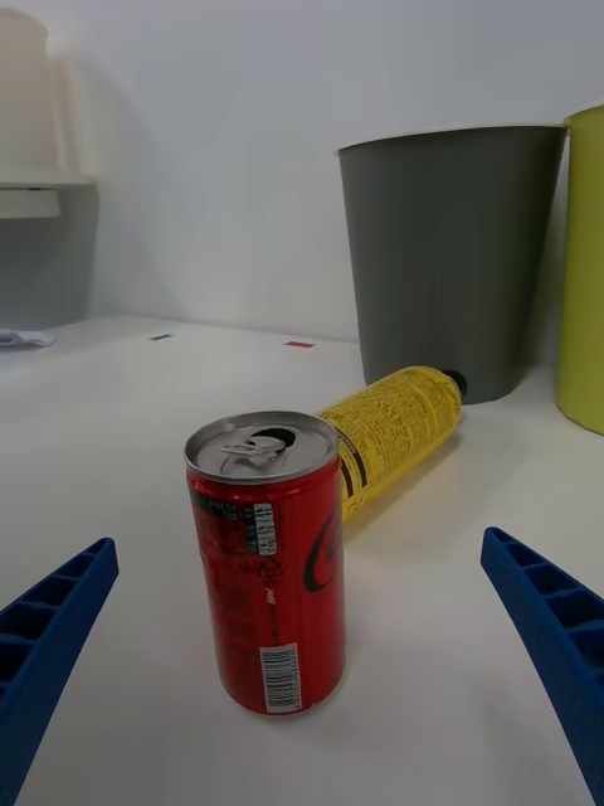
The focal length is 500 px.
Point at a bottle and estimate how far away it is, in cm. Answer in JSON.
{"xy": [390, 435], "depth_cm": 29.3}
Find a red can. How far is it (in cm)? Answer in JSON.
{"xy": [269, 561], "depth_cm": 15.2}
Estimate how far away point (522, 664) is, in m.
0.197
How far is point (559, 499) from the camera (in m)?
0.305
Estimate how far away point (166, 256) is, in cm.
87.7
